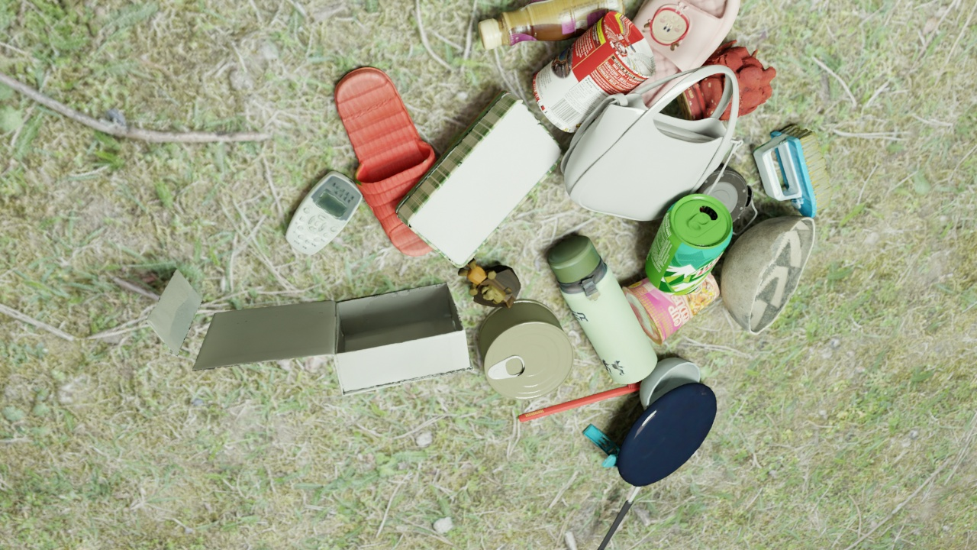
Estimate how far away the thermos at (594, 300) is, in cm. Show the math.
Edge pixels: (561, 238), (645, 378)
Actual size across the line of sight ≈ 22.9 cm
Size in pixels = √((645 - 561)² + (378 - 238)²) = 163 px
Focal length ≈ 700 px
Distance from the camera = focal length · actual size / size in pixels = 700 · 22.9 / 163 = 98.3 cm
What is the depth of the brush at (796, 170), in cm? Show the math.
Edge pixels: (783, 127), (813, 217)
Actual size across the line of sight ≈ 13.0 cm
Size in pixels = √((813 - 783)² + (217 - 127)²) = 95 px
Distance from the camera = focal length · actual size / size in pixels = 700 · 13.0 / 95 = 95.8 cm
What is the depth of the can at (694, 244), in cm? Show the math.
Edge pixels: (716, 198), (658, 289)
Actual size across the line of sight ≈ 13.8 cm
Size in pixels = √((716 - 658)² + (289 - 198)²) = 108 px
Distance from the camera = focal length · actual size / size in pixels = 700 · 13.8 / 108 = 89.4 cm
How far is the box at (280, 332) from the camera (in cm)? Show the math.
Edge pixels: (153, 328), (467, 343)
Actual size across the line of sight ≈ 39.7 cm
Size in pixels = √((467 - 153)² + (343 - 328)²) = 314 px
Distance from the camera = focal length · actual size / size in pixels = 700 · 39.7 / 314 = 88.5 cm
